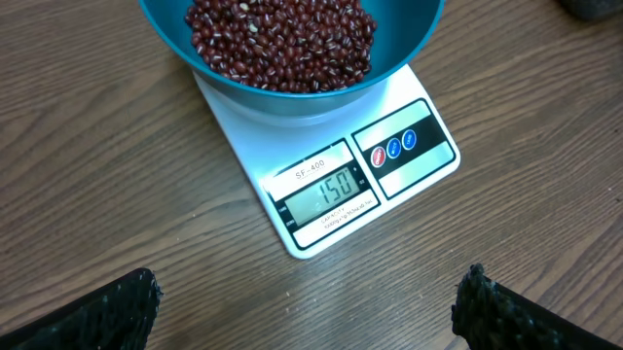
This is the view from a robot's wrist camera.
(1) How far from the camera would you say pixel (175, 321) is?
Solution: 21.1 cm
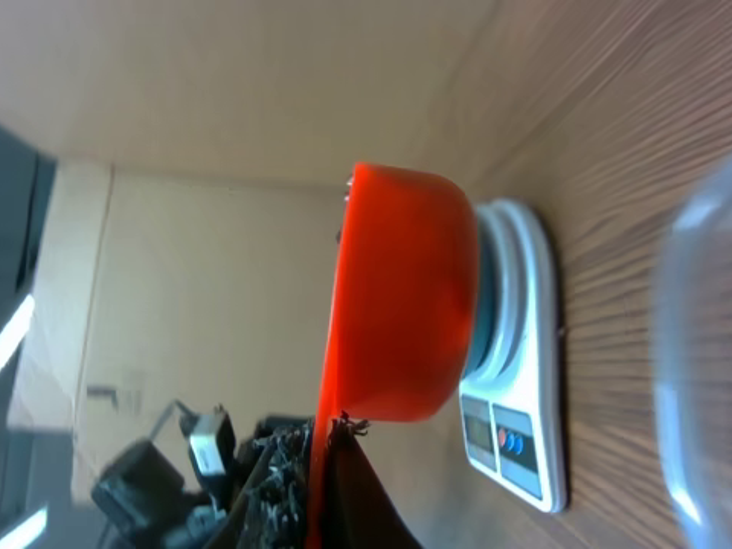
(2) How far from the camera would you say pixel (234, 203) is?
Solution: 117.0 cm
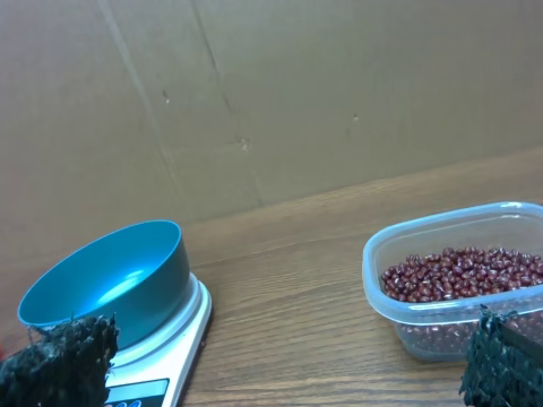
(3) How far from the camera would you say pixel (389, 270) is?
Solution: 32.4 cm
